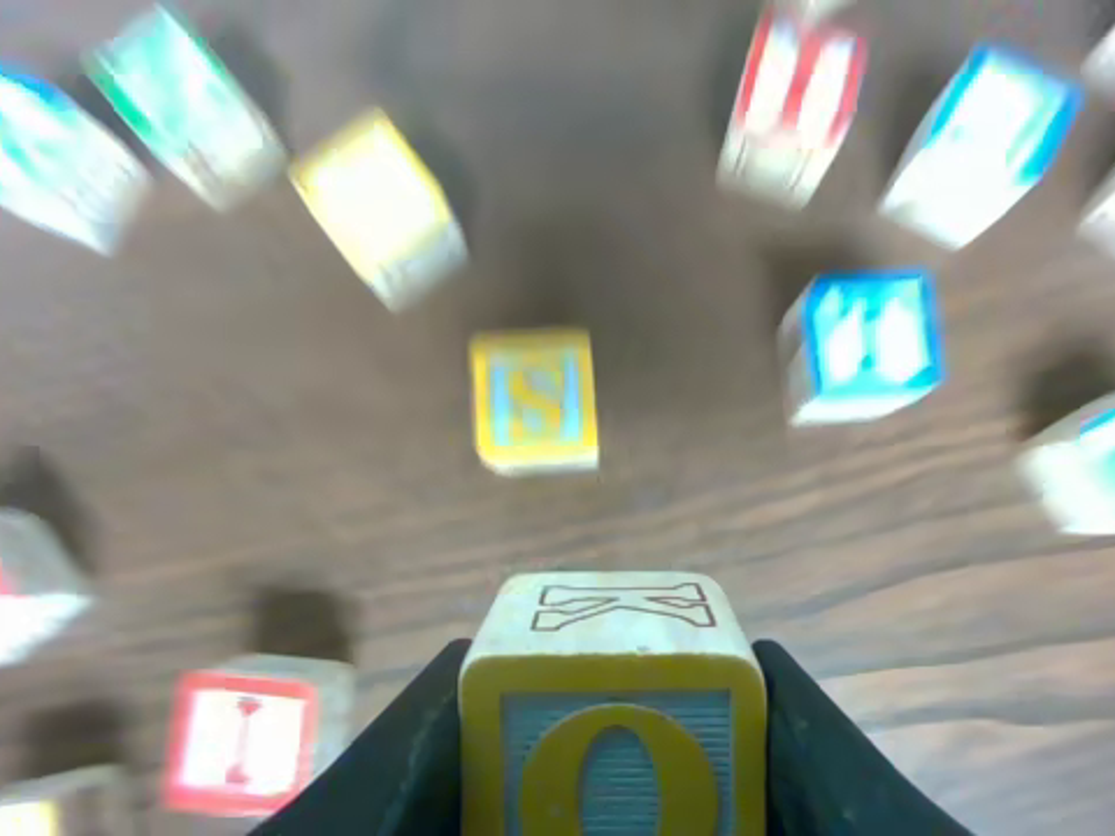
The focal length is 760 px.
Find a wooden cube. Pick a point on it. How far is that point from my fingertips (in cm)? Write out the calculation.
Where the fingertips would meet: pixel (594, 685), depth ~ 9.5 cm
Wooden cube: pixel (609, 683), depth ~ 7.4 cm
Forward = object depth - fingertip depth = 7.4 - 9.5 = -2.1 cm
Right of the fingertips ~ 0.2 cm
Down from the fingertips ~ -0.8 cm
Straight-line distance = sqrt(forward**2 + right**2 + down**2) = sqrt((-2.1)**2 + 0.2**2 + (-0.8)**2) = 2.3 cm
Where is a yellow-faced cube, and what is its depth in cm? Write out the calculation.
Pixel: (368, 184)
Opposite edges: (330, 139), (438, 283)
Span in pixels = sqrt((438 - 330)**2 + (283 - 139)**2) = 180 px
Real span ~ 4.8 cm
Distance from the camera = focal length * real span / span in pixels = 760 * 4.8 / 180 = 20.3 cm
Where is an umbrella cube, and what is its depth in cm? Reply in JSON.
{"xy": [259, 734], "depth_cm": 17.6}
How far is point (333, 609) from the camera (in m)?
0.211
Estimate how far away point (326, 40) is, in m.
0.238
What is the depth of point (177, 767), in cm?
17.6
